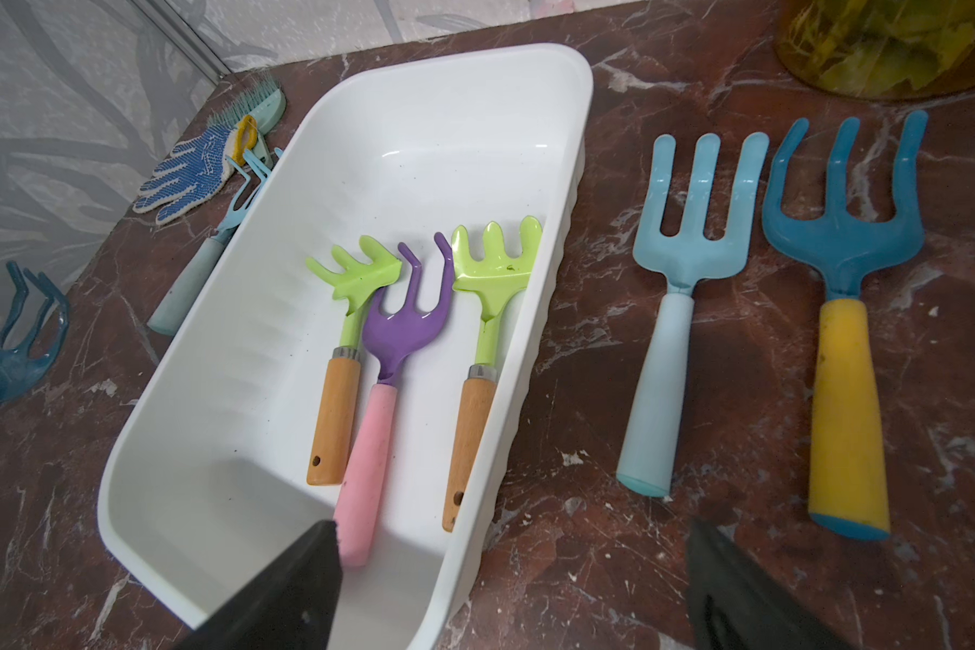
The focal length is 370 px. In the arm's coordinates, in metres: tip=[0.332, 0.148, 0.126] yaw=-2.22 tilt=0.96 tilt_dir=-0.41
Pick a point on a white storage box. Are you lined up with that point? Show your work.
White storage box: pixel (431, 145)
Going straight down, the gripper lands at: (580, 529)
Gap right in the image ≈ -0.112 m
Gap up in the image ≈ 0.297 m
Image right, in the arm's axes = (cos(yaw), sin(yaw)) = (cos(-2.22), sin(-2.22)) = (-0.605, -0.797)
Image up, in the arm's axes = (-sin(yaw), cos(yaw)) = (0.797, -0.605)
Move = gap right × image right + gap up × image up = -0.112 × (-0.605, -0.797) + 0.297 × (0.797, -0.605) = (0.304, -0.090) m
Goal = tip + move = (0.332, 0.148) + (0.304, -0.090) = (0.636, 0.058) m
Distance to move = √(0.304² + (-0.090)²) = 0.317 m
Lined up (within 0.02 m)? 0.317 ≥ 0.02, so no
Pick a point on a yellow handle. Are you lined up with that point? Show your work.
Yellow handle: pixel (846, 456)
Going straight down, the gripper lands at: (580, 529)
Gap right in the image ≈ 0.121 m
Gap up in the image ≈ 0.028 m
Image right, in the arm's axes = (cos(yaw), sin(yaw)) = (cos(-2.22), sin(-2.22)) = (-0.605, -0.797)
Image up, in the arm's axes = (-sin(yaw), cos(yaw)) = (0.797, -0.605)
Move = gap right × image right + gap up × image up = 0.121 × (-0.605, -0.797) + 0.028 × (0.797, -0.605) = (-0.051, -0.113) m
Goal = tip + move = (0.332, 0.148) + (-0.051, -0.113) = (0.281, 0.035) m
Distance to move = √((-0.051)² + (-0.113)²) = 0.124 m
Lined up (within 0.02 m)? 0.124 ≥ 0.02, so no
